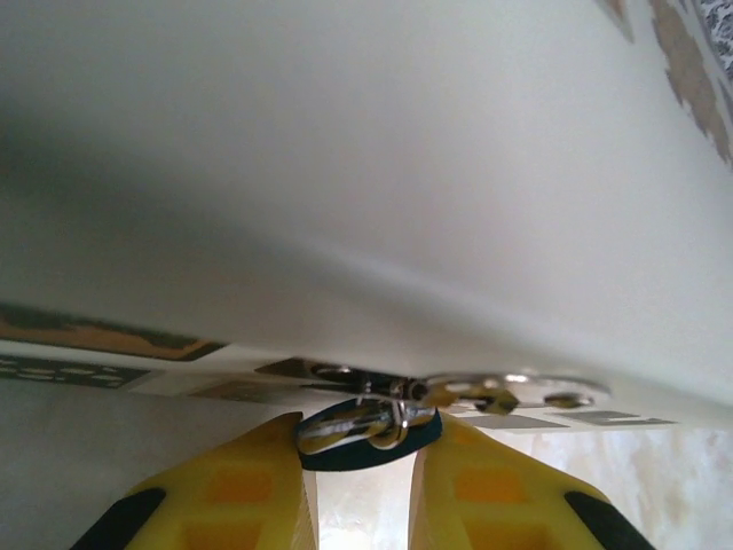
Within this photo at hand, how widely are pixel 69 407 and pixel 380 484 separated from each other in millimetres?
81

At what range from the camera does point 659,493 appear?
23.3 cm

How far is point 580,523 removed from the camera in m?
0.056

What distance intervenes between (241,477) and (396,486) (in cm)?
7.1

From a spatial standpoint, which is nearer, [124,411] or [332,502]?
[124,411]

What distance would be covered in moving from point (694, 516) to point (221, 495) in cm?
30.0

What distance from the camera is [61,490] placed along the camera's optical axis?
81 mm

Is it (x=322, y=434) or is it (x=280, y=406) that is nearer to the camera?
(x=322, y=434)

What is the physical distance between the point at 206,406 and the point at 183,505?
0.043 metres

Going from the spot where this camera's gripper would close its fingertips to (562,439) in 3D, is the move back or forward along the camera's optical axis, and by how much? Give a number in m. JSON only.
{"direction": "forward", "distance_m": 0.095}

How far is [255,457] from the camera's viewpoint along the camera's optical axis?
7.3 cm

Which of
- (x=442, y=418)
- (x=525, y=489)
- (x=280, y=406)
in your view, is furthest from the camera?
(x=280, y=406)

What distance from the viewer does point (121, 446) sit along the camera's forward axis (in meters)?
0.089

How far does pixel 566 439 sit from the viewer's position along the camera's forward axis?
190 mm

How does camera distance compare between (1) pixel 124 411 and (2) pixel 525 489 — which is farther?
(1) pixel 124 411

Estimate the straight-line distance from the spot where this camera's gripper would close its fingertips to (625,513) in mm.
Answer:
183

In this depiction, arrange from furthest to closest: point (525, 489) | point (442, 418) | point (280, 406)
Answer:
1. point (280, 406)
2. point (442, 418)
3. point (525, 489)

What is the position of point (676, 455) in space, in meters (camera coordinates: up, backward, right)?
(-0.103, -0.259, 0.184)

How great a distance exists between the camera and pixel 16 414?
0.080 meters

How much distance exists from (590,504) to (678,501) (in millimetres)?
252

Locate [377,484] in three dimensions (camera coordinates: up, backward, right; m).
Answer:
(-0.057, -0.125, 0.005)

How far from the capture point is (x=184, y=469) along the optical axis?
0.069 metres

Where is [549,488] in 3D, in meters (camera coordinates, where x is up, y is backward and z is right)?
(-0.030, -0.064, 0.027)

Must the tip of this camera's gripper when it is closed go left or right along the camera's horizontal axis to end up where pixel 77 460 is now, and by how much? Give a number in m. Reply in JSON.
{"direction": "left", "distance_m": 0.054}

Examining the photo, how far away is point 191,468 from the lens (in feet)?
0.229

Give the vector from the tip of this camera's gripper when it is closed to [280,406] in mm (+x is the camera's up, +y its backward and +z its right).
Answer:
(4, -15, -20)

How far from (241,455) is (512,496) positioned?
0.043m
